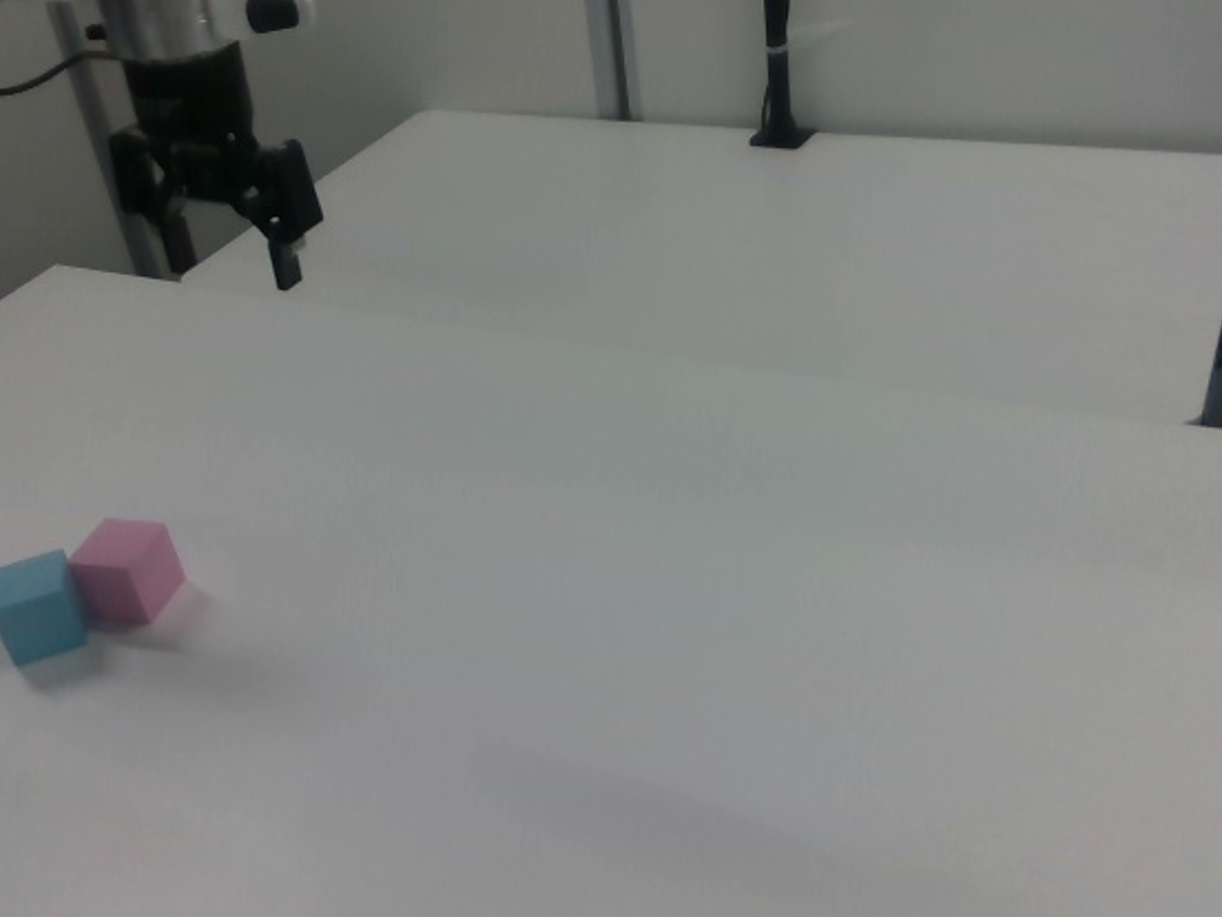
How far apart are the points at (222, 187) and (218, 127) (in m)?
0.044
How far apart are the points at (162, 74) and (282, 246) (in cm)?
13.6
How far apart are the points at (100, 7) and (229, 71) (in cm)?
8.4
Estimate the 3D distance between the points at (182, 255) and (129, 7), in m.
0.203
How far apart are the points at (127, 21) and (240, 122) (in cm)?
9.4
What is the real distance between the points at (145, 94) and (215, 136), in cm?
5.0
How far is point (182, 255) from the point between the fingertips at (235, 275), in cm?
4.5
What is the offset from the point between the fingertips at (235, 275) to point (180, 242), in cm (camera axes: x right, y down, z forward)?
-4.1, -2.4, 0.6
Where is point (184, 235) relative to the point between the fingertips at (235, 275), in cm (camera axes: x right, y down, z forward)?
-3.9, -3.0, 0.9
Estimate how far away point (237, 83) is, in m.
0.874
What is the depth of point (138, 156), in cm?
92.9
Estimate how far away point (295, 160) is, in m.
0.888
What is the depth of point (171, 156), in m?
0.909
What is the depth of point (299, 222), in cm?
89.5
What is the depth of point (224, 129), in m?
0.872
